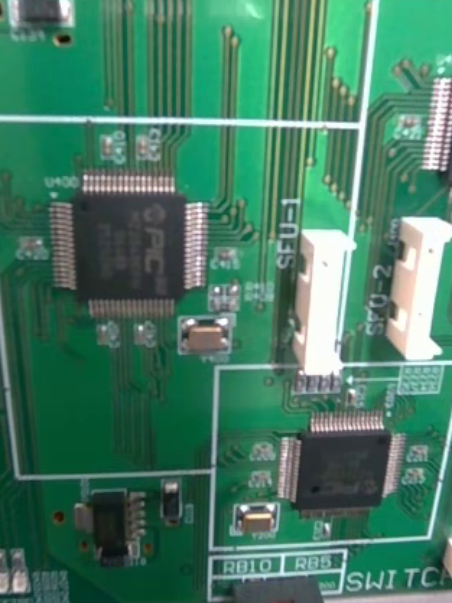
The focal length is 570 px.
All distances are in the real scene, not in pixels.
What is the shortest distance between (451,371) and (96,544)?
42 mm

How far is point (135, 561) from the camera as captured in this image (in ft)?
0.210

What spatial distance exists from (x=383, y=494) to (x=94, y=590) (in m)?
0.035

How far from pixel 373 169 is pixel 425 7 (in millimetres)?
14

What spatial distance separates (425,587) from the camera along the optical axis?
0.070m

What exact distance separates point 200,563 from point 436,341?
36 millimetres

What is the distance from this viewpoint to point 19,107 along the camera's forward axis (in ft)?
0.149

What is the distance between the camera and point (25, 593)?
2.52 inches

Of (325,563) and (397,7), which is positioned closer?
(397,7)

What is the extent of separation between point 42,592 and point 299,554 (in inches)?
1.17

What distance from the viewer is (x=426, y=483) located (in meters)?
0.064

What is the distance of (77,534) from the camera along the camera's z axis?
6.2 cm

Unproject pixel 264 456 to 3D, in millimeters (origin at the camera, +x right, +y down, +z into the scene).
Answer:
(4, 16, 60)

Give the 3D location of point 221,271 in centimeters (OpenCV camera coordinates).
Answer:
(0.0, -0.3, 5.2)

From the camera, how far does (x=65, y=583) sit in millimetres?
64

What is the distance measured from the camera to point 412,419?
2.39 inches

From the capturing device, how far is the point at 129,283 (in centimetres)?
5.1

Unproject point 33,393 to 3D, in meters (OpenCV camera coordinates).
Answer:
(-0.019, 0.009, 0.055)

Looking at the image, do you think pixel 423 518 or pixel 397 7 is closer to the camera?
pixel 397 7

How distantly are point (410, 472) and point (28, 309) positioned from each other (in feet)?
0.145
